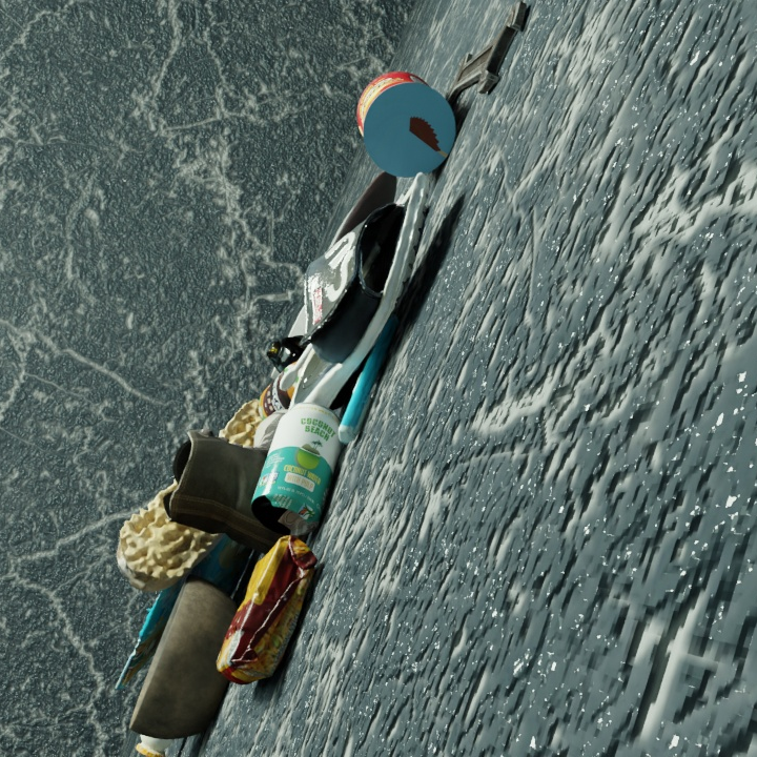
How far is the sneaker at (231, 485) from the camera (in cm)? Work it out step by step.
Edges: (165, 497), (287, 533)
Actual size parallel to the image plane ≈ 11.7 cm
Apparent size = √((287 - 165)² + (533 - 497)²) = 127 px
Focal length ≈ 960 px
Distance from the camera = focal length × actual size / apparent size = 960 × 11.7 / 127 = 88.4 cm
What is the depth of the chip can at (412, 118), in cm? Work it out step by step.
Edges: (406, 72), (406, 177)
Actual size parallel to the image plane ≈ 10.3 cm
Apparent size = 177 - 72 = 105 px
Distance from the camera = focal length × actual size / apparent size = 960 × 10.3 / 105 = 94.2 cm
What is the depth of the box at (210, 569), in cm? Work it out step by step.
Edges: (121, 671), (251, 553)
Actual size parallel to the image plane ≈ 20.6 cm
Apparent size = √((251 - 121)² + (671 - 553)²) = 176 px
Distance from the camera = focal length × actual size / apparent size = 960 × 20.6 / 176 = 112.4 cm
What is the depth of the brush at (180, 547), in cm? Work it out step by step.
Edges: (266, 415), (116, 564)
Actual size parallel to the image plane ≈ 22.7 cm
Apparent size = √((266 - 116)² + (564 - 415)²) = 211 px
Distance from the camera = focal length × actual size / apparent size = 960 × 22.7 / 211 = 103.3 cm
